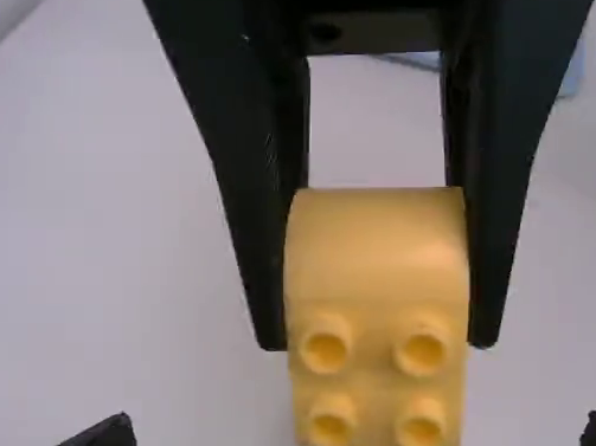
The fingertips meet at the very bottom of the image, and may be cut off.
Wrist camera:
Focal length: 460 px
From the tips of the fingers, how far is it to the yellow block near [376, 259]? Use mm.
41 millimetres
